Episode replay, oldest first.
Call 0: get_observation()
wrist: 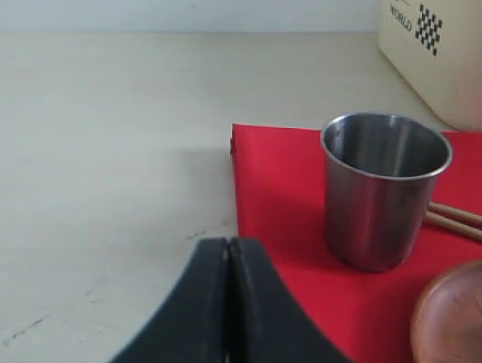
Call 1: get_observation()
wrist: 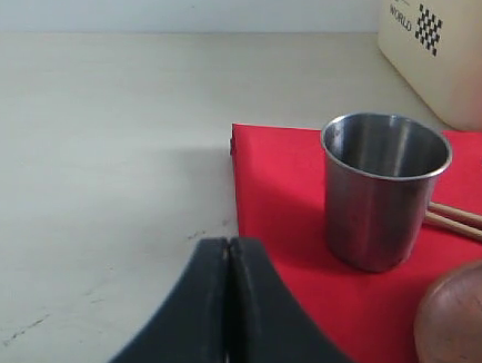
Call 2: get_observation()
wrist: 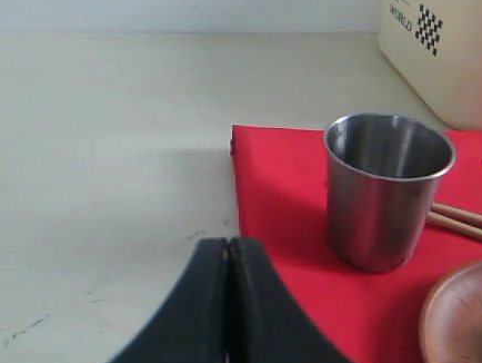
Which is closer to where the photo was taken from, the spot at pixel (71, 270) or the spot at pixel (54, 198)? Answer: The spot at pixel (71, 270)
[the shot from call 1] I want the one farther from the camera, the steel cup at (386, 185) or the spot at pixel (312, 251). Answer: The spot at pixel (312, 251)
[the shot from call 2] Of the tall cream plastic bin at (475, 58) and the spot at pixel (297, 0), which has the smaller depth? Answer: The tall cream plastic bin at (475, 58)
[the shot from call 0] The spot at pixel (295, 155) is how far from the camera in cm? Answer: 43.6 cm
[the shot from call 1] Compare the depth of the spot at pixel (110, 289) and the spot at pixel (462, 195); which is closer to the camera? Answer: The spot at pixel (110, 289)
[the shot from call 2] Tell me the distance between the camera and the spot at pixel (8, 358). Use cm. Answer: 30.4 cm
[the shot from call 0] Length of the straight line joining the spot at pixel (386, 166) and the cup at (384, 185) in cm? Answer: 6.0 cm
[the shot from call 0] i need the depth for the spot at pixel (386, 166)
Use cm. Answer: 36.1 cm
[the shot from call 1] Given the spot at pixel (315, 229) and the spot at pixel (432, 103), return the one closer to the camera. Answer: The spot at pixel (315, 229)
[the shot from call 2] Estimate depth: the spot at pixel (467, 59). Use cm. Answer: 45.4 cm
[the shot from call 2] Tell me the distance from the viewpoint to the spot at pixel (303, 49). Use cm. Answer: 61.7 cm
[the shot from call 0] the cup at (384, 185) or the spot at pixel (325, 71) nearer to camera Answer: The cup at (384, 185)
